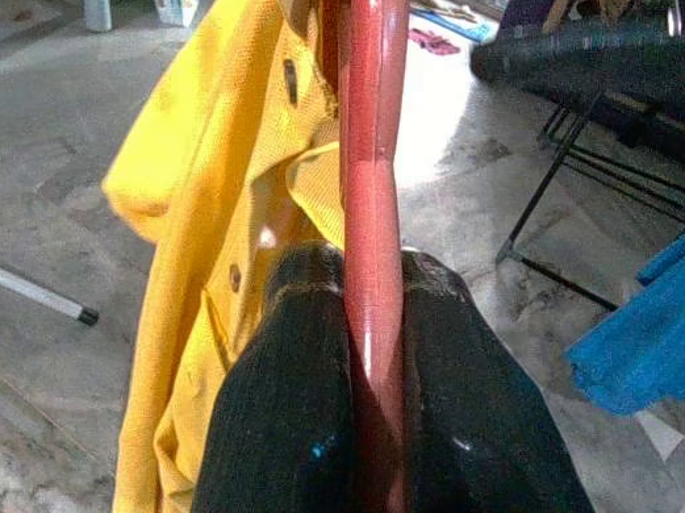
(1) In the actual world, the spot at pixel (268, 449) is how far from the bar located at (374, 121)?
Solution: 4.5 cm
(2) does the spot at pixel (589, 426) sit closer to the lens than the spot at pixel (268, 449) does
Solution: no
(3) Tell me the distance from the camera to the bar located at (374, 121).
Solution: 7.5 cm
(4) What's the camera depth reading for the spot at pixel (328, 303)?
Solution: 7.0 cm
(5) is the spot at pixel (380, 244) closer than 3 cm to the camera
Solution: no
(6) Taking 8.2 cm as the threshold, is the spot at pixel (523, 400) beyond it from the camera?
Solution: no
